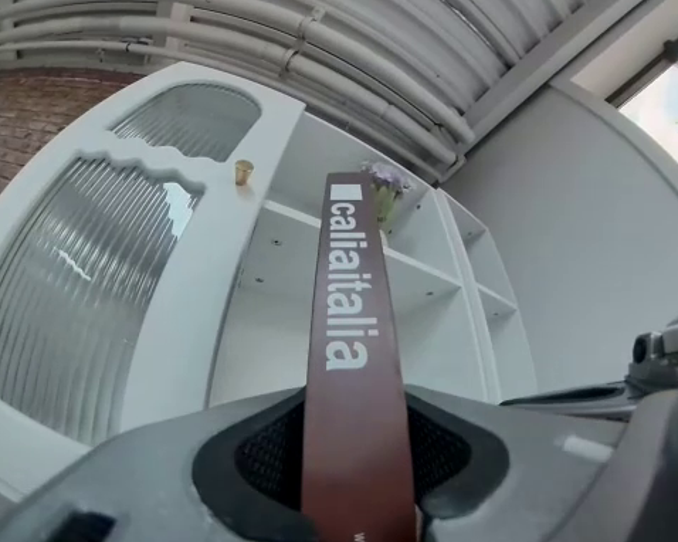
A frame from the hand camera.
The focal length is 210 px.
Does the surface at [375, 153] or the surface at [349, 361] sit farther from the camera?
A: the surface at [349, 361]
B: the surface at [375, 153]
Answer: B
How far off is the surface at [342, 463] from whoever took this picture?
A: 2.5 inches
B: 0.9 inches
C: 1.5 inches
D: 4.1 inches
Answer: A
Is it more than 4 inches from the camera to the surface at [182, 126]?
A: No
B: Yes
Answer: B
